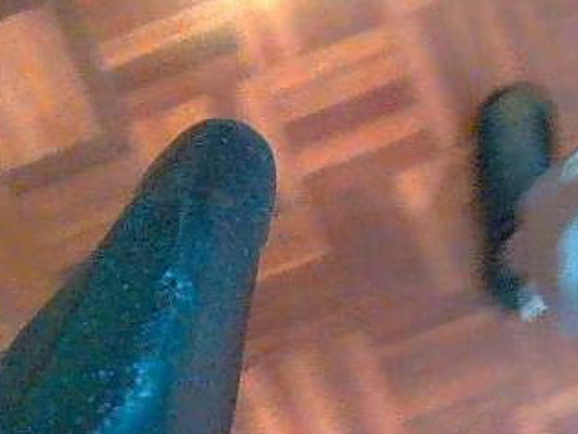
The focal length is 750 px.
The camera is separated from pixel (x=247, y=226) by 0.087 m.
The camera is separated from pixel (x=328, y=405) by 0.690 m.
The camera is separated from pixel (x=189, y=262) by 0.070 m.
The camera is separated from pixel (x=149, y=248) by 0.071 m.
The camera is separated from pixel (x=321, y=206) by 0.650 m.
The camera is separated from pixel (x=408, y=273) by 0.654 m.
